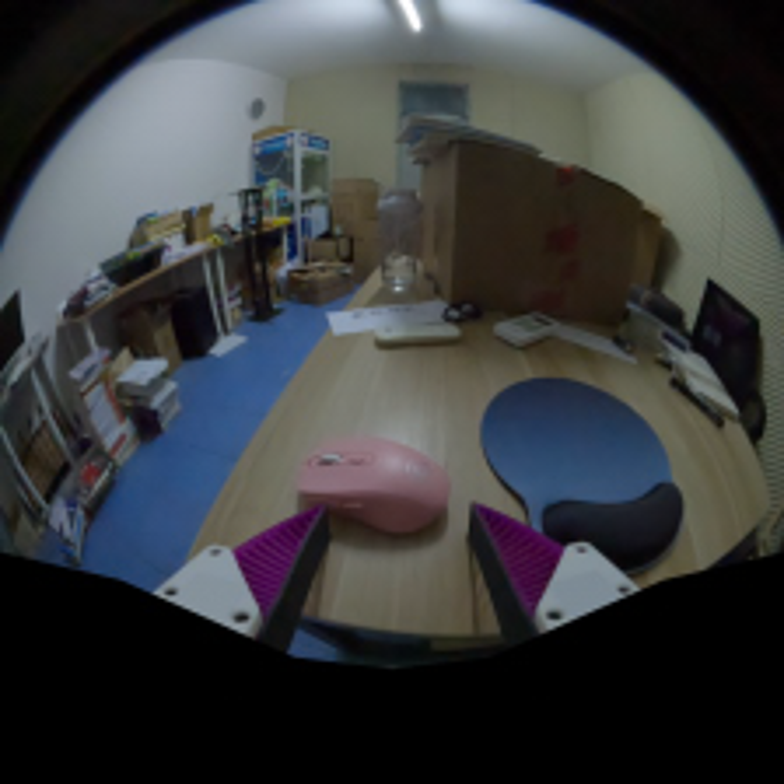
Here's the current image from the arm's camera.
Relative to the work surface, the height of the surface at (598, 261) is 14 cm.
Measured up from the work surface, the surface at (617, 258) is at 16 cm.
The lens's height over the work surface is 19 cm.
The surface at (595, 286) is 8 cm above the work surface.
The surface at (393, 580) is 0 cm above the work surface.
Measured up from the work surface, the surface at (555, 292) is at 6 cm.
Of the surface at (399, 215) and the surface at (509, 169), the surface at (509, 169) is higher.
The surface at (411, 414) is 0 cm above the work surface.
